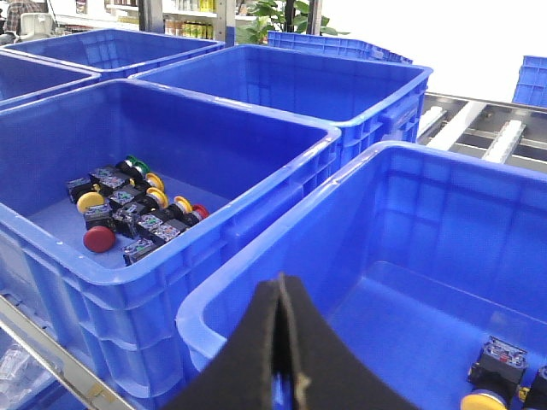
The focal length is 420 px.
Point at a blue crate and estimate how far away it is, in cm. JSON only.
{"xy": [244, 162], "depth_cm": 59.4}
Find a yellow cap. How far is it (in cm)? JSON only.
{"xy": [88, 200], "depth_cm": 61.6}
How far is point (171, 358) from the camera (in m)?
0.347
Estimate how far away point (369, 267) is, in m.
0.517
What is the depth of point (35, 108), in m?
0.603
